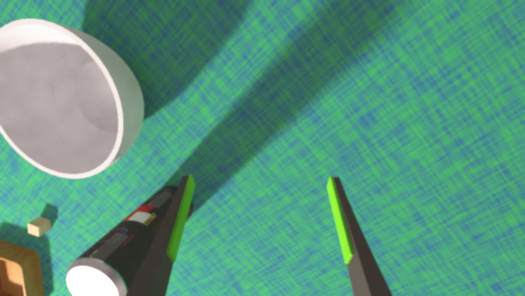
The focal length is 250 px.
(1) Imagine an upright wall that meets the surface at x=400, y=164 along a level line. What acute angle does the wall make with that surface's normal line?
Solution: 0 degrees
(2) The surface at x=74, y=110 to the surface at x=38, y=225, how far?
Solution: 19.4 cm
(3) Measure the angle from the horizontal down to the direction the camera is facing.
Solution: 70 degrees
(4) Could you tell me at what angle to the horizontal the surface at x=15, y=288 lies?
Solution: 0 degrees
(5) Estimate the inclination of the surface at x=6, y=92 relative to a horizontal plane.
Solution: 84 degrees
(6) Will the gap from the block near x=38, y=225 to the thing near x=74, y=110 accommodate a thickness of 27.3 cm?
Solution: no
